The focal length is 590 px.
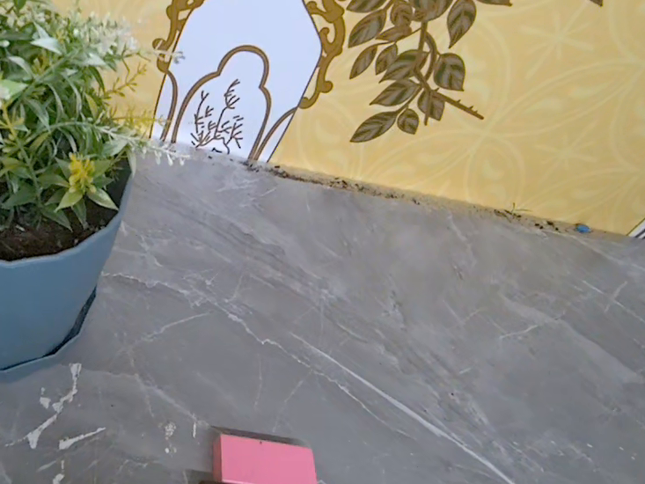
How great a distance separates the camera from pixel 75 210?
0.26 m

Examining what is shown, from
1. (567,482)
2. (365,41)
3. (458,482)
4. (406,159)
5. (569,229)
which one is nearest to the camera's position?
(458,482)

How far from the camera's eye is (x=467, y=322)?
54.1cm

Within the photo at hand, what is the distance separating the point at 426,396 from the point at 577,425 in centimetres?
12.6

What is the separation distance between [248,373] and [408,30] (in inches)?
11.99

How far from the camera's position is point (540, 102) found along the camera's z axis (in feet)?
2.08

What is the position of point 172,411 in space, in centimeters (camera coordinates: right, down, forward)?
(-9.4, 10.0, 35.6)

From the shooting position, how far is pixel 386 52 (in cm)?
55.2

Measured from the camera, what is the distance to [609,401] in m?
0.55

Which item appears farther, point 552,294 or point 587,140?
point 587,140

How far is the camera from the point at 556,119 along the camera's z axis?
2.136 feet

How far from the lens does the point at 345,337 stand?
46.6 centimetres

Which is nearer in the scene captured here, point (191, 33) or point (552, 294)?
point (191, 33)

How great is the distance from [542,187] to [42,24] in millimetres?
582

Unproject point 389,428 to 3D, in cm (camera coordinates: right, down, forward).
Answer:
(4.1, 12.1, 42.9)

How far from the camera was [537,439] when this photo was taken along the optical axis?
48.5cm

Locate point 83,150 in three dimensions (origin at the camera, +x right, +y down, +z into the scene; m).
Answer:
(-0.109, -0.041, 0.256)

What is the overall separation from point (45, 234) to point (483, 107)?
0.46 meters

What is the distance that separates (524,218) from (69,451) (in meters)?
0.56

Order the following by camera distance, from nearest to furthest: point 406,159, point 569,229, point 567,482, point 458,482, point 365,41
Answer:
point 458,482
point 567,482
point 365,41
point 406,159
point 569,229

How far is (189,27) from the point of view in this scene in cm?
48.5

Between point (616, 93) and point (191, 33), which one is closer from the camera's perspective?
point (191, 33)

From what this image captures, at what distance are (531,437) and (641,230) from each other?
394mm
